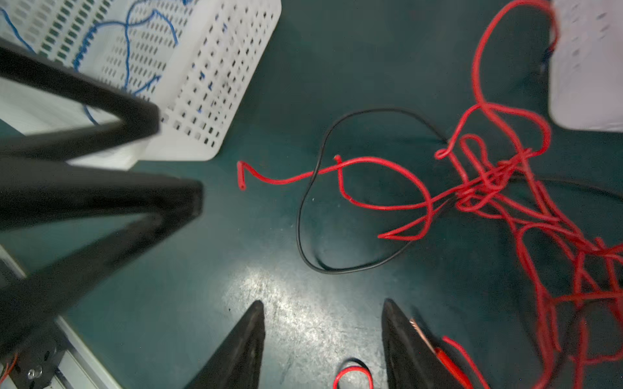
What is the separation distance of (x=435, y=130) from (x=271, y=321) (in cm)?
22.2

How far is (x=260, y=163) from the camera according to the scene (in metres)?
0.23

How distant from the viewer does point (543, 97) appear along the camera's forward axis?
17.9 centimetres

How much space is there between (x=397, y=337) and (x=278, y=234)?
0.15 m

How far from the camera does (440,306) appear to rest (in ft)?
0.57

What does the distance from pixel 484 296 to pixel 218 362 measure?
0.19 metres

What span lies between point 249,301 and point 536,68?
0.32m

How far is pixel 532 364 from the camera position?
15.4 cm

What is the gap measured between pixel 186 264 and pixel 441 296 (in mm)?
251

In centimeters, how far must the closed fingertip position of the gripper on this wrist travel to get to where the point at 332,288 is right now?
10.7

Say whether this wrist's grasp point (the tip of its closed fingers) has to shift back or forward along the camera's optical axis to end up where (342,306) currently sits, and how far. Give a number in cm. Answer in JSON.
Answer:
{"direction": "forward", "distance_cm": 9.7}

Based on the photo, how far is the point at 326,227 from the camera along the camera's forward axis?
20.6 cm

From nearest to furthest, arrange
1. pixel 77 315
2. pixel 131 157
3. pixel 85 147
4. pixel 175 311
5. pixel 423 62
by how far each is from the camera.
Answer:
pixel 85 147
pixel 131 157
pixel 423 62
pixel 175 311
pixel 77 315

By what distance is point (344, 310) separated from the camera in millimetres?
190

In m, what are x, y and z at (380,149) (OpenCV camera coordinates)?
(0.054, -0.033, 0.206)

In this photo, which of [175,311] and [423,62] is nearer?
[423,62]

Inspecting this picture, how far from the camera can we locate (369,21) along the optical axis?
0.755 feet

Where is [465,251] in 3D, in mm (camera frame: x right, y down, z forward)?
(114, 48, 175)

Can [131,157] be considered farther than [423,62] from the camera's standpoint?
No

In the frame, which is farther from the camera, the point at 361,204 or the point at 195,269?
the point at 195,269

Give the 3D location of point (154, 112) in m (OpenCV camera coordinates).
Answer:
(-0.081, -0.034, 0.105)

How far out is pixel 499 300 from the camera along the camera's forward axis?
16.5 centimetres

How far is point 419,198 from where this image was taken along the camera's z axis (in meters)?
0.19

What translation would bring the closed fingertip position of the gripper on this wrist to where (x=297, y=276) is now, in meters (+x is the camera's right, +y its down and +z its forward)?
(-0.022, 0.027, 0.111)

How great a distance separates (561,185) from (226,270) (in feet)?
0.98

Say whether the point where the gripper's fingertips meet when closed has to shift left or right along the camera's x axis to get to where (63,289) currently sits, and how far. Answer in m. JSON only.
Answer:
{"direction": "left", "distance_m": 0.067}

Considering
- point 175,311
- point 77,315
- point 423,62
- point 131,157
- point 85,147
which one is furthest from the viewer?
point 77,315
